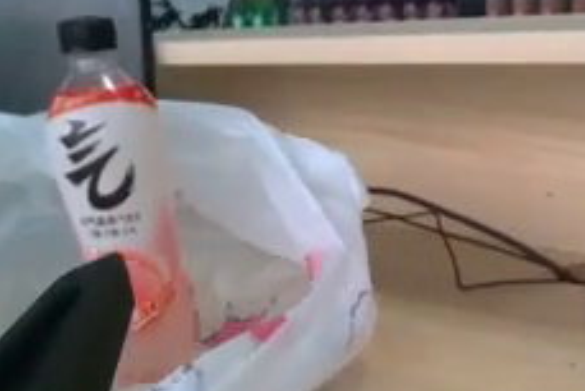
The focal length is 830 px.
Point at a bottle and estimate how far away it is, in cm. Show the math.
Position in the image: (106, 141)
Endpoints: (68, 211), (172, 186)
Size in pixels = sqrt((172 - 68)^2 + (211 - 186)^2) = 107 px
Physical size: about 5.9 cm
Depth = focal length * physical size / size in pixels = 830 * 5.9 / 107 = 45.8 cm
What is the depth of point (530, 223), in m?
0.669
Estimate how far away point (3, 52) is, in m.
0.729
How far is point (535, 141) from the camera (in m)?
0.641
